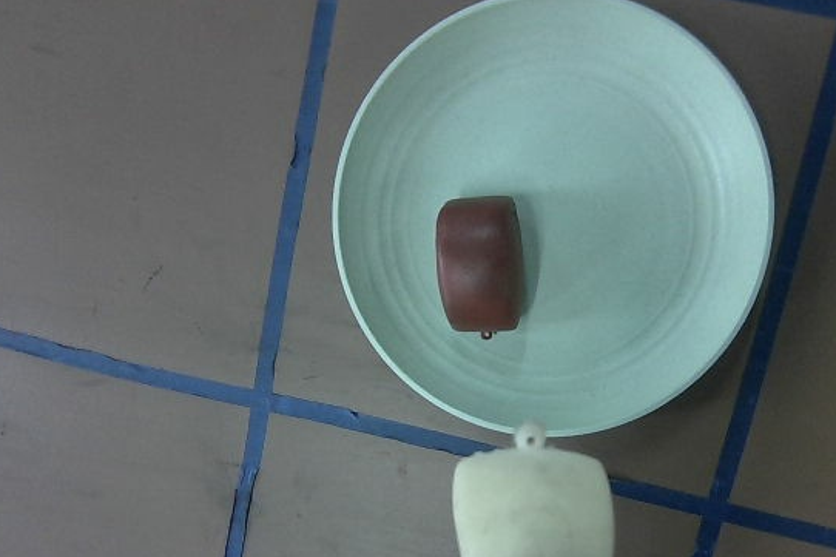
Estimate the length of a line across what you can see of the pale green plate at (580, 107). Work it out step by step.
Real size: about 19.6 cm
Edges: (333, 215), (771, 215)
Apparent size = 771 - 333 = 438 px
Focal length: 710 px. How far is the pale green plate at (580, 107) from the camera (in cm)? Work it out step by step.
Depth = focal length * real size / apparent size = 710 * 19.6 / 438 = 31.8 cm
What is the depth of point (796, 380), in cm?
34.2
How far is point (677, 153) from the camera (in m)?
0.331
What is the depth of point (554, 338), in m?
0.350
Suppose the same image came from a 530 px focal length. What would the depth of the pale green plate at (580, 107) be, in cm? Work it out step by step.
Depth = focal length * real size / apparent size = 530 * 19.6 / 438 = 23.7 cm
